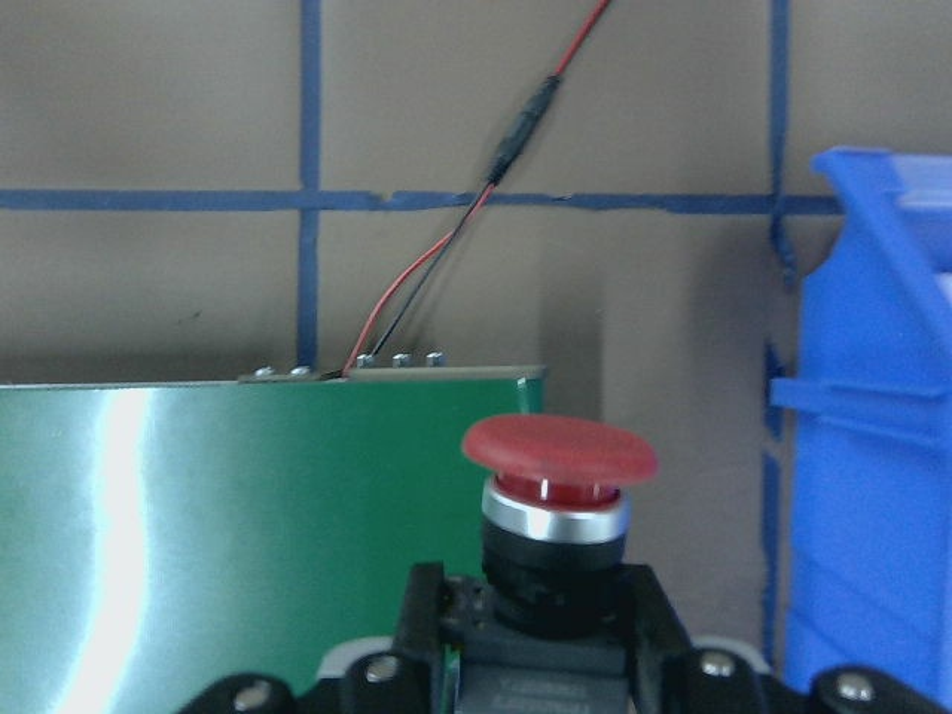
The depth of the red button seen at (561, 455) is 0.144 meters.
The true length of the red button seen at (561, 455), not its pixel size, is 0.041 meters.
